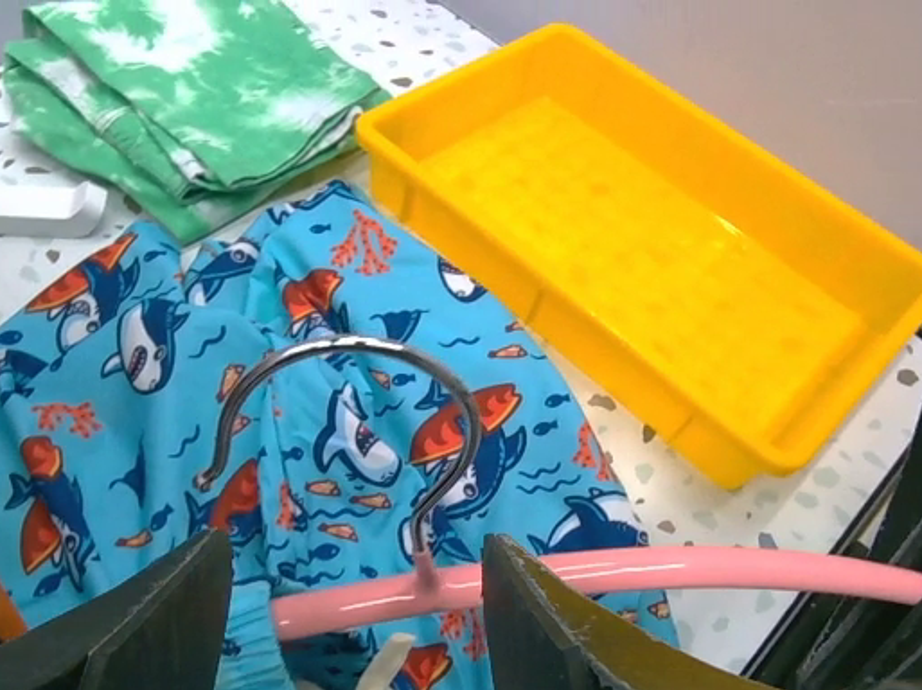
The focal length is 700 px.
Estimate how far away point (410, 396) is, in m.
0.425
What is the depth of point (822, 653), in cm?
21.1
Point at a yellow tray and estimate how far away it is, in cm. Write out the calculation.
Pixel: (735, 304)
Opposite edges: (456, 70), (858, 399)
Span in the image = sqrt((858 - 456)^2 + (399 - 70)^2) = 519 px
True span ≈ 37.2 cm
Depth = focal length * true span / span in the image = 700 * 37.2 / 519 = 50.2 cm
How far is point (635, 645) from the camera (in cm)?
8.7
